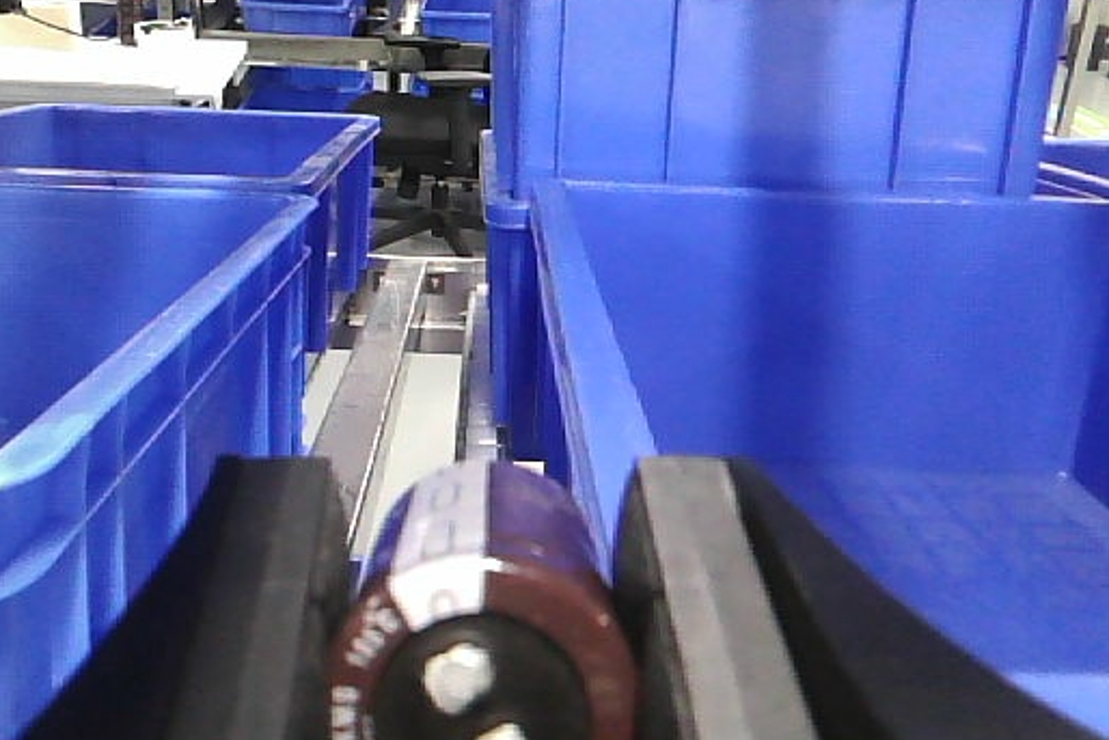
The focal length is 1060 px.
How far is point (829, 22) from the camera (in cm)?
62.7
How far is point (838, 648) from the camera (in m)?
0.079
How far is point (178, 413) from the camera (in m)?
0.369
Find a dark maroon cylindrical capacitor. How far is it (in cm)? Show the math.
Position in the image: (482, 661)
Endpoints: (341, 628), (618, 628)
Span in pixels = 618 − 341 = 277 px
Actual span ≈ 2.4 cm
Distance = focal length × actual span ÷ span in pixels = 1060 × 2.4 ÷ 277 = 9.2 cm
